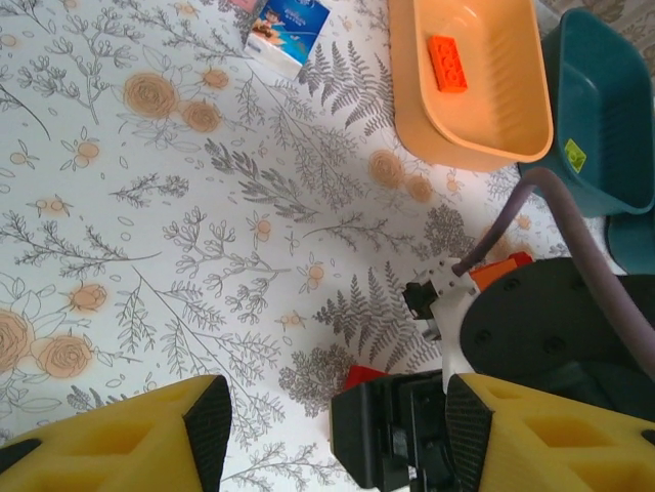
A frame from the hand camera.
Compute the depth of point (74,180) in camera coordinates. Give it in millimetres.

280

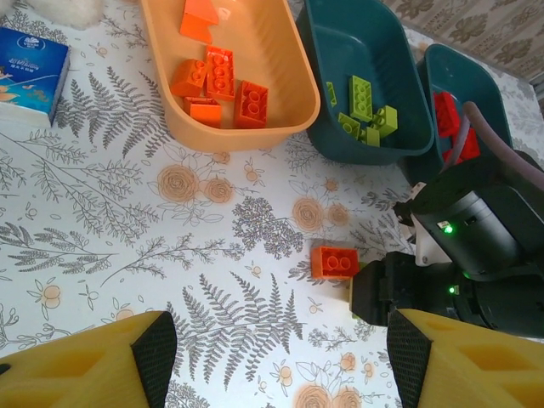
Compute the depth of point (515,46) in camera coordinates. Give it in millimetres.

694

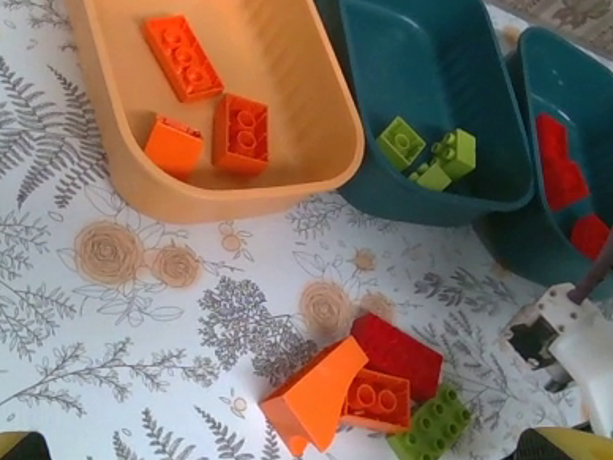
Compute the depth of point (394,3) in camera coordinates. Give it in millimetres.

568

